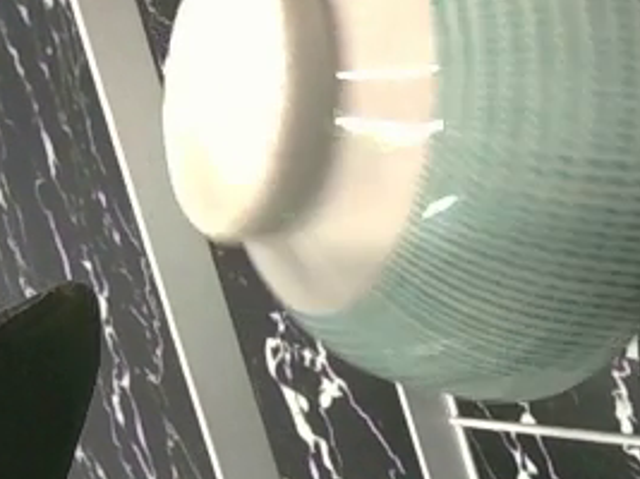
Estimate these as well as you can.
Can you tell how far the mint green bowl at (468, 89) is from the camera?
1. 365 mm
2. 217 mm
3. 129 mm
4. 77 mm
Answer: 3
Camera-to-spot at pixel (355, 413) range?
1. 1174 mm
2. 374 mm
3. 662 mm
Answer: 2
Estimate depth: the spot at pixel (61, 120).
1. 927 mm
2. 540 mm
3. 1593 mm
4. 314 mm
Answer: 2
What's the depth of the spot at pixel (221, 61) in this frame?
1. 31 mm
2. 322 mm
3. 148 mm
4. 68 mm
Answer: 3
